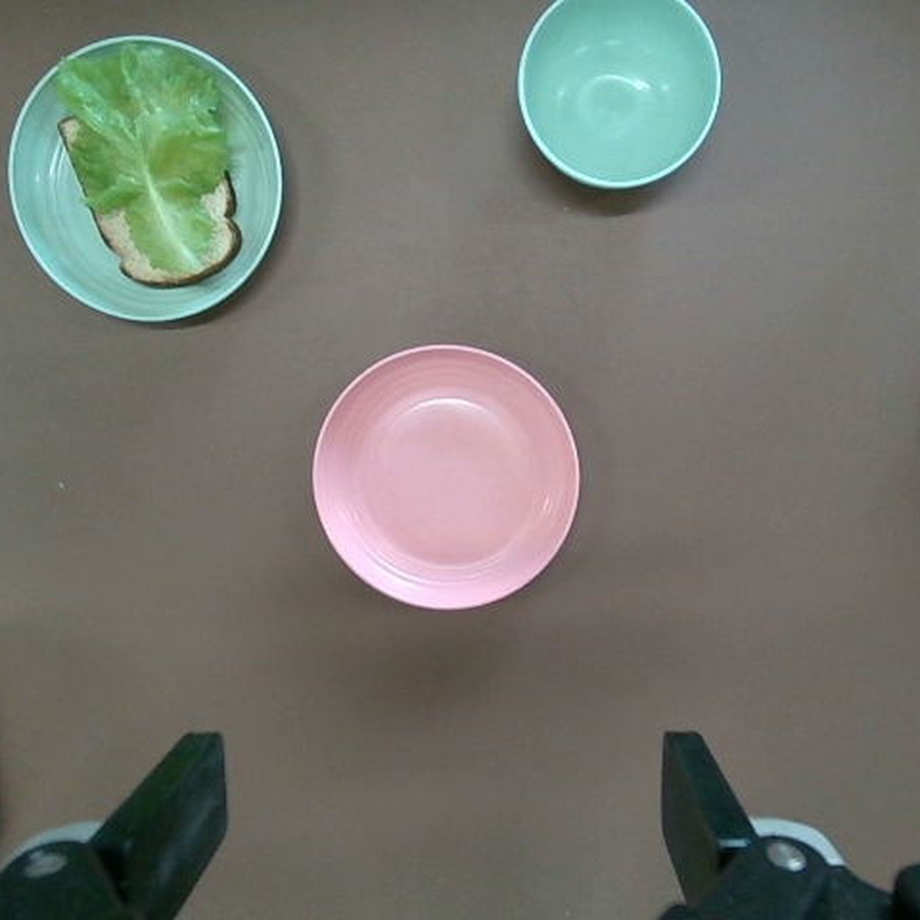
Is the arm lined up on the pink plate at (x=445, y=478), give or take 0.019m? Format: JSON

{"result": false}

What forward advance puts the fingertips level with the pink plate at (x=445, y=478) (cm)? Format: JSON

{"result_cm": 41.1}

